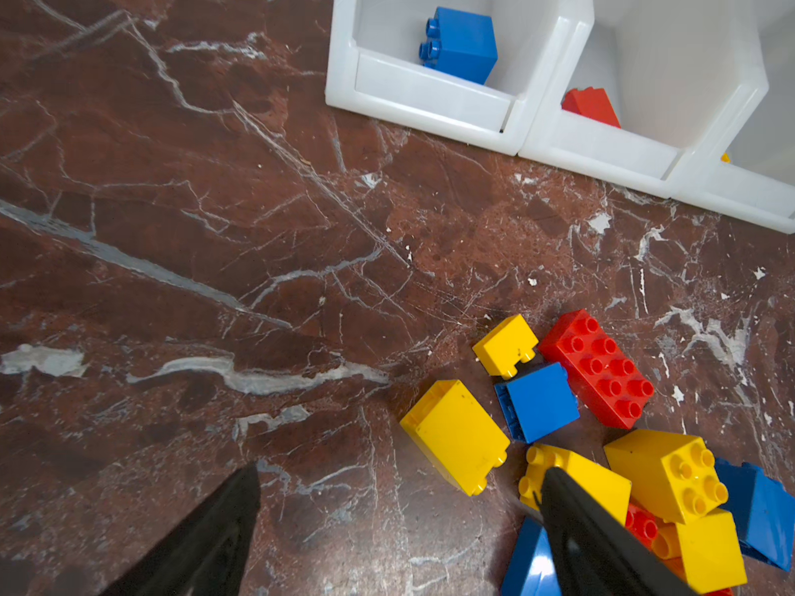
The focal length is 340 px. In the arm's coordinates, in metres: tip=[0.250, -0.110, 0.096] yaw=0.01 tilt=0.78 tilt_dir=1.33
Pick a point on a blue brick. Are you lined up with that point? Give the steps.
Blue brick: at (458, 50)
Where the gripper would land if lowered vertically: (354, 448)
Offset right in the image: about 0.052 m
Offset up in the image: about 0.216 m
Image right, in the arm's axes = (cos(yaw), sin(yaw)) = (cos(0.01), sin(0.01)) = (1.000, 0.010)
Image up, in the arm's axes = (-sin(yaw), cos(yaw)) = (-0.010, 1.000)
Move = offset right * image right + offset up * image up = 0.052 * (1.000, 0.010) + 0.216 * (-0.010, 1.000) = (0.050, 0.217) m
New position = tip + move = (0.250, -0.110) + (0.050, 0.217) = (0.300, 0.107) m
Distance to move = sqrt(0.050^2 + 0.217^2) = 0.223 m
Lined up (within 0.02 m)? 0.223 >= 0.02, so no
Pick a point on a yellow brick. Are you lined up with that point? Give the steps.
Yellow brick: at (448, 423)
Where the gripper would land if lowered vertically: (354, 448)
Offset right in the image: about 0.040 m
Offset up in the image: about 0.012 m
Image right, in the arm's axes = (cos(yaw), sin(yaw)) = (cos(0.01), sin(0.01)) = (1.000, 0.010)
Image up, in the arm's axes = (-sin(yaw), cos(yaw)) = (-0.010, 1.000)
Move = offset right * image right + offset up * image up = 0.040 * (1.000, 0.010) + 0.012 * (-0.010, 1.000) = (0.040, 0.012) m
New position = tip + move = (0.250, -0.110) + (0.040, 0.012) = (0.290, -0.098) m
Distance to move = sqrt(0.040^2 + 0.012^2) = 0.042 m
Lined up (within 0.02 m)? 0.042 >= 0.02, so no
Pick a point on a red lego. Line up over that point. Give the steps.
Red lego: at (614, 390)
Where the gripper would land if lowered vertically: (354, 448)
Offset right in the image: about 0.151 m
Offset up in the image: about 0.026 m
Image right, in the arm's axes = (cos(yaw), sin(yaw)) = (cos(0.01), sin(0.01)) = (1.000, 0.010)
Image up, in the arm's axes = (-sin(yaw), cos(yaw)) = (-0.010, 1.000)
Move = offset right * image right + offset up * image up = 0.151 * (1.000, 0.010) + 0.026 * (-0.010, 1.000) = (0.151, 0.028) m
New position = tip + move = (0.250, -0.110) + (0.151, 0.028) = (0.401, -0.082) m
Distance to move = sqrt(0.151^2 + 0.028^2) = 0.154 m
Already lined up (within 0.02 m)? 0.154 >= 0.02, so no
